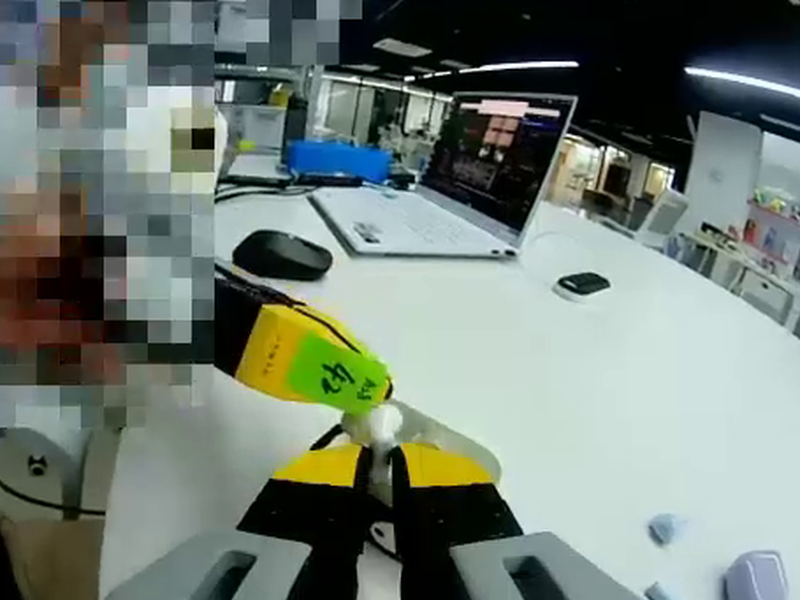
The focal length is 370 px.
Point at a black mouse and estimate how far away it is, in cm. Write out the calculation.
Location: (269, 254)
Opposite edges: (237, 249), (331, 261)
Span in the image = sqrt((331 - 237)**2 + (261 - 249)**2) = 95 px
True span ~ 9.4 cm
Distance from the camera = focal length * true span / span in the image = 370 * 9.4 / 95 = 36.6 cm
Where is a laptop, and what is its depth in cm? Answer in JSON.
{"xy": [468, 210], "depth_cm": 62.5}
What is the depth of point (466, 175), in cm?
64.8
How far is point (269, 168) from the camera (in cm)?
97.8
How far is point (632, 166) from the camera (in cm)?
454.1
